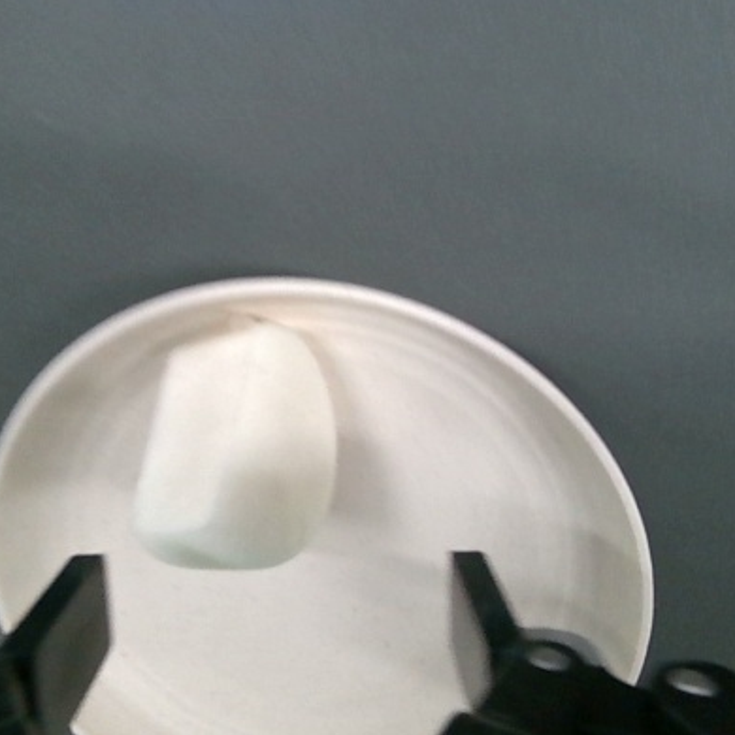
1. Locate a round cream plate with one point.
[470, 441]
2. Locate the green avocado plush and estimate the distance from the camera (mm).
Not in this picture
